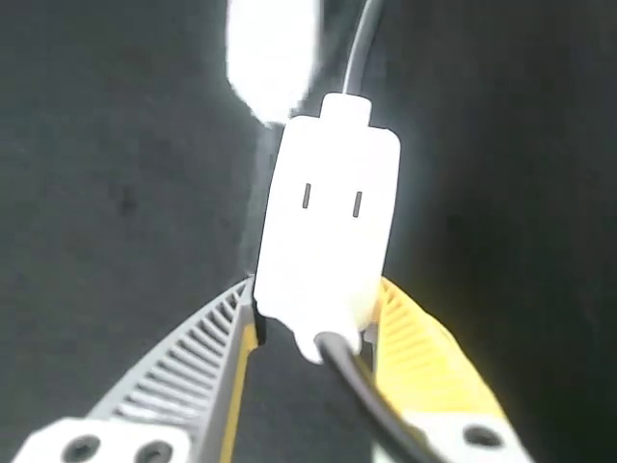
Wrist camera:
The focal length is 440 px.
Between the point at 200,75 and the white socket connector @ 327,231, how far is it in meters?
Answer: approx. 0.120 m
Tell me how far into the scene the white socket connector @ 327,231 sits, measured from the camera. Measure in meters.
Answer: approx. 0.109 m
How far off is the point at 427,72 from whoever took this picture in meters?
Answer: approx. 0.182 m
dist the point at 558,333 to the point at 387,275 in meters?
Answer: approx. 0.064 m
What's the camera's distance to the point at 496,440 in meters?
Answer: approx. 0.072 m
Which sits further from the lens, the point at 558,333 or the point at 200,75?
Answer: the point at 200,75
